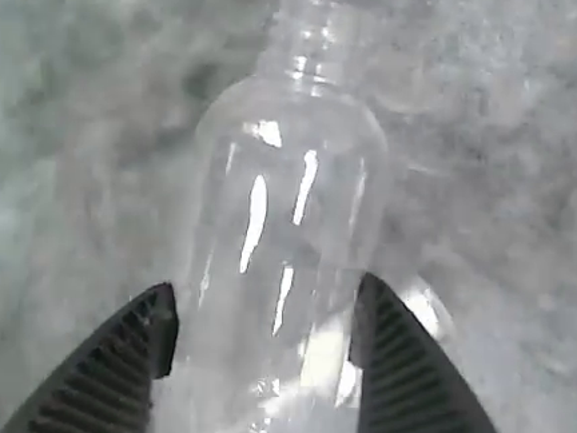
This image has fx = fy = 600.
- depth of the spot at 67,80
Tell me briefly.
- 16.8 cm or so.
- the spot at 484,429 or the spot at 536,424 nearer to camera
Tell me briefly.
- The closer one is the spot at 484,429.
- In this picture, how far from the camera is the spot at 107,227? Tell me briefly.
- That's 17.7 cm.
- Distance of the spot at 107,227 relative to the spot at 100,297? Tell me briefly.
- My estimate is 2.2 cm.
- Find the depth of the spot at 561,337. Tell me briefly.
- Somewhere near 18.6 cm.
